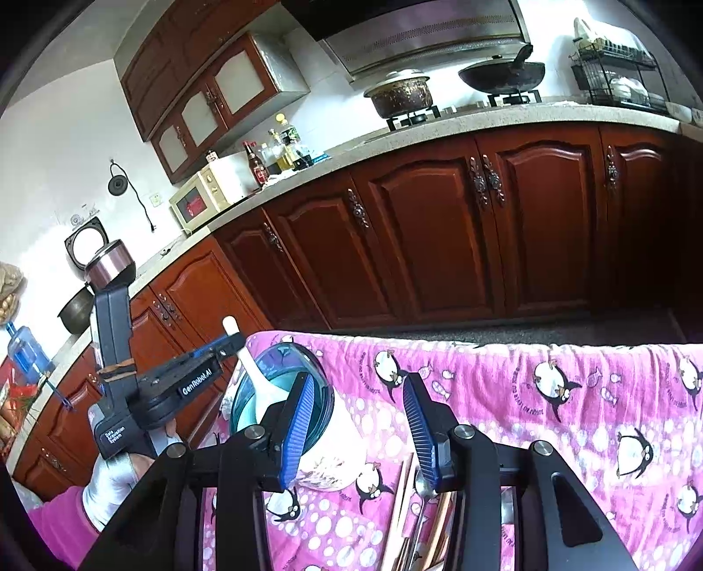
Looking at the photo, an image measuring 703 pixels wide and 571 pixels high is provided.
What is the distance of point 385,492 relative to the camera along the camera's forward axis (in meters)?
0.237

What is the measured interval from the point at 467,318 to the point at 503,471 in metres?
1.008

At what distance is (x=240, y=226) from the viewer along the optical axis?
107.9 cm

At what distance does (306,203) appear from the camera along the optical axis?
2.961 feet

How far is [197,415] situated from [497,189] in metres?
1.466

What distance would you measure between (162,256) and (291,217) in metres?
0.625

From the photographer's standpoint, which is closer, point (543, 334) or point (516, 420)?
point (516, 420)

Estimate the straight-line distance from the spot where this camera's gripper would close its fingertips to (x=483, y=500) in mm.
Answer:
86

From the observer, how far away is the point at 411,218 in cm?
81.1

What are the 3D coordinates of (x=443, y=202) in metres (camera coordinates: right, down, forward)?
(0.268, -0.328, 0.733)

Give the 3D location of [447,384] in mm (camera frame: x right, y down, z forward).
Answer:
(101, 79, 276)

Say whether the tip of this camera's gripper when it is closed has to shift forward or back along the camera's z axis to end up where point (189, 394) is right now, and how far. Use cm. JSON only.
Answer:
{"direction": "forward", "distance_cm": 2.7}

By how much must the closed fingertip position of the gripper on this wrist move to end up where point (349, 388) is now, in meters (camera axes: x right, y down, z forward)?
(-0.006, 0.064, 0.218)

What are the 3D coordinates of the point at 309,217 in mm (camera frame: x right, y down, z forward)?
(-163, -347, 939)

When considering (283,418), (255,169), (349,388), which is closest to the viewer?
(283,418)

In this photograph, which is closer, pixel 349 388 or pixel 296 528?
pixel 296 528

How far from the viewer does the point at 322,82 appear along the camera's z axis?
994mm

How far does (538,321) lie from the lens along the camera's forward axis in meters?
0.867

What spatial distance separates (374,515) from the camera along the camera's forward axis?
21.9 cm

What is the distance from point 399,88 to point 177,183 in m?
1.580

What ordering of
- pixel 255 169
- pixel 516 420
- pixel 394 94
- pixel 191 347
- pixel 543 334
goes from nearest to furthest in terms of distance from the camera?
pixel 516 420 < pixel 394 94 < pixel 543 334 < pixel 191 347 < pixel 255 169

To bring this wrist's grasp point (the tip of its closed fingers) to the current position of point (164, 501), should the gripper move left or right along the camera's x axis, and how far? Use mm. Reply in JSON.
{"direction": "left", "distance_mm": 50}

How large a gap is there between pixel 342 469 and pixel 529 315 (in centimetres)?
92.0

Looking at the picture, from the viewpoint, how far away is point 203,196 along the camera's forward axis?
1241 mm

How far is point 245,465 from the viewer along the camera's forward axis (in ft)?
0.206

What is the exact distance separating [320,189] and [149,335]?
88.9cm

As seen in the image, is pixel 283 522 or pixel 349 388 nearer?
pixel 283 522
